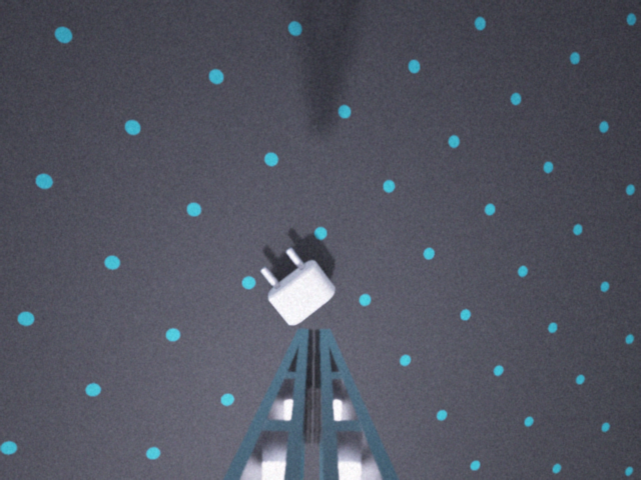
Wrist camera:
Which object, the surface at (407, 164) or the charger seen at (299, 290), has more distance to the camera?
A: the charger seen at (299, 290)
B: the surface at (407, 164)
B
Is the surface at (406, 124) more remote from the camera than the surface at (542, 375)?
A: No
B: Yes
A
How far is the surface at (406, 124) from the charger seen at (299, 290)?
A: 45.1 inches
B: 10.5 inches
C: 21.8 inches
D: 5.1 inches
D
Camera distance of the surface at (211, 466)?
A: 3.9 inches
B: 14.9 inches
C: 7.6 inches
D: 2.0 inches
C
